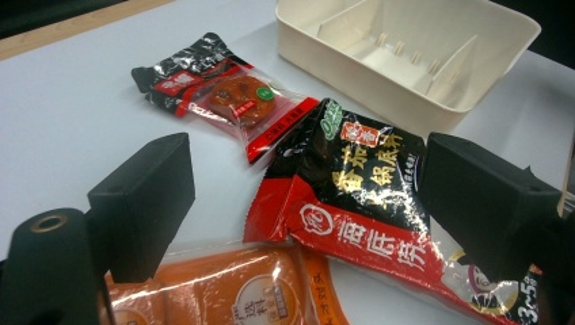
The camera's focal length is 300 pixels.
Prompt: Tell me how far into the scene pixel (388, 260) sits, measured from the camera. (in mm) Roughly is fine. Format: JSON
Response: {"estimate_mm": 189}

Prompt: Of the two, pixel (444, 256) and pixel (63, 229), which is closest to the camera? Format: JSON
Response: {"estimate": "pixel (63, 229)"}

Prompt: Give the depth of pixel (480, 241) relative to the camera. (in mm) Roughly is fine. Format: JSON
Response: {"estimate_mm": 77}

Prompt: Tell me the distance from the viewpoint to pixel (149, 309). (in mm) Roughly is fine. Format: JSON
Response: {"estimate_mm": 161}

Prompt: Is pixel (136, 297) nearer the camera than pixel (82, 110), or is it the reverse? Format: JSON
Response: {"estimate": "pixel (136, 297)"}

